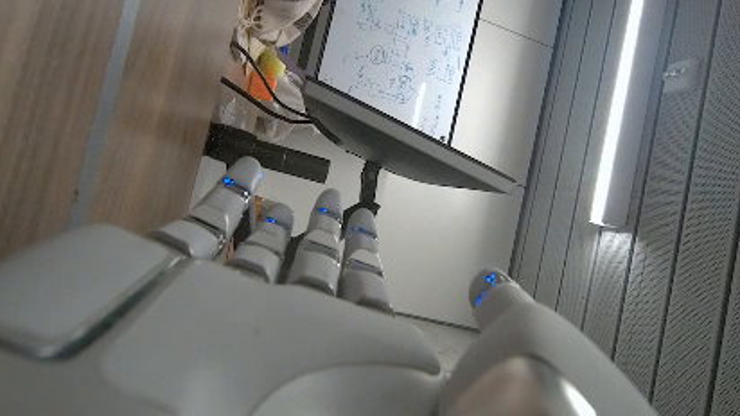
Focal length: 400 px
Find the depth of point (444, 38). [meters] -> 2.07
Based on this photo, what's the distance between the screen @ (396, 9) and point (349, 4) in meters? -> 0.24
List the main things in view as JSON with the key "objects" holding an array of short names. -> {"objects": ["robotic hand", "monitor", "white panel with handwriting", "wood-grain surface", "black cables", "orange and yellow items", "strip light", "grey slatted panels"]}
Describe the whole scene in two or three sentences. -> A grey robotic hand with blue markings on its fingertips reaches into a tilted view of an indoor room. Beyond it are a dark monitor, a wood-grain surface with some cables and colourful items, and a white panel covered in handwriting. A bright strip light runs along the grey slatted surface on the right.
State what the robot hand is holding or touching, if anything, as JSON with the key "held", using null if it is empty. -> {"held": null}
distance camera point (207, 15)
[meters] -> 0.38
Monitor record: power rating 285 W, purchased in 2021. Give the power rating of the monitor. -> 285 W
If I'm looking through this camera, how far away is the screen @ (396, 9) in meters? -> 2.03
